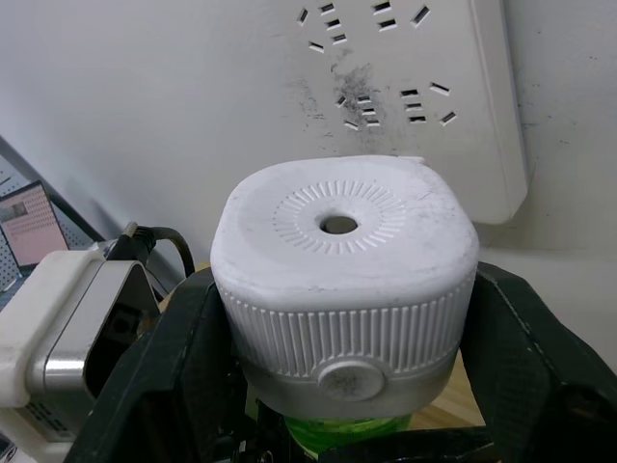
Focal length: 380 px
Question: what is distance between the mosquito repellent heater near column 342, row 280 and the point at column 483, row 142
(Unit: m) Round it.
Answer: About 0.11 metres

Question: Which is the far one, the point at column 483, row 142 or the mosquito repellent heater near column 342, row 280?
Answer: The point at column 483, row 142

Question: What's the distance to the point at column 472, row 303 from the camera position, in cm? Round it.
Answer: About 9 centimetres

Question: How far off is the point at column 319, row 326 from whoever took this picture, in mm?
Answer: About 69 millimetres

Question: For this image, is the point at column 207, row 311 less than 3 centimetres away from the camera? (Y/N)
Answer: N

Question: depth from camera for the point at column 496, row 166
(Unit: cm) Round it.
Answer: About 15 centimetres

